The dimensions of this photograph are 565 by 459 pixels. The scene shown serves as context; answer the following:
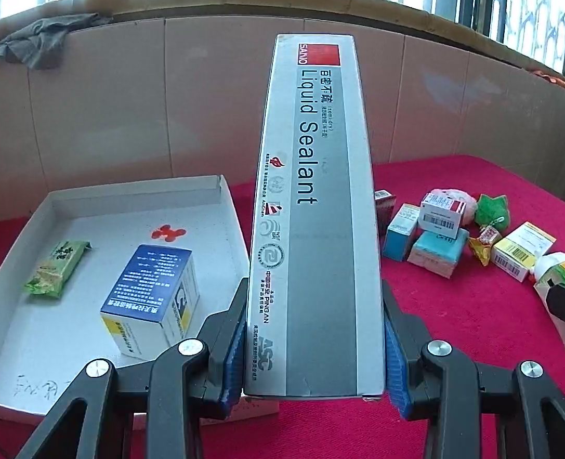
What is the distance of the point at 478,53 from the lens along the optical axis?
589 millimetres

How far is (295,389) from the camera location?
8.5 centimetres

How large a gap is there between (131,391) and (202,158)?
1.319 feet

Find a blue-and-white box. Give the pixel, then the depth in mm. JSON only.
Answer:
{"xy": [153, 298], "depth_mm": 203}

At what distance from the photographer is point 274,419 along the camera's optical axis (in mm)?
187

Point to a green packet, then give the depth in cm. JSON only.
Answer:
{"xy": [56, 267], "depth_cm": 26.8}

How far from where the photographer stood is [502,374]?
0.066 m

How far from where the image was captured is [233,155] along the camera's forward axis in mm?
454

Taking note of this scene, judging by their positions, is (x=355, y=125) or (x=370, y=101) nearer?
(x=355, y=125)

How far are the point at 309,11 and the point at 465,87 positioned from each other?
1.247 feet

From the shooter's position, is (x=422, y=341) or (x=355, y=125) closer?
(x=422, y=341)

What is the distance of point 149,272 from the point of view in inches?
8.82

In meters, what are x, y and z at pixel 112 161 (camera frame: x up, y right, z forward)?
(0.088, -0.235, 0.388)

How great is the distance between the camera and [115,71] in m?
0.330

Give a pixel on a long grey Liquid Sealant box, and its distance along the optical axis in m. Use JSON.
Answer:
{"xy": [316, 205], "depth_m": 0.109}

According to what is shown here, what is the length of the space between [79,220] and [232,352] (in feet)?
1.258

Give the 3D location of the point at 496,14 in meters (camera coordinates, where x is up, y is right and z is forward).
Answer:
(0.663, 0.645, 0.655)

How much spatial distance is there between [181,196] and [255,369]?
1.129 ft

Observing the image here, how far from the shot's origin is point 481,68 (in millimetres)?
543

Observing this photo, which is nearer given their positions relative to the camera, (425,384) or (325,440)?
(425,384)
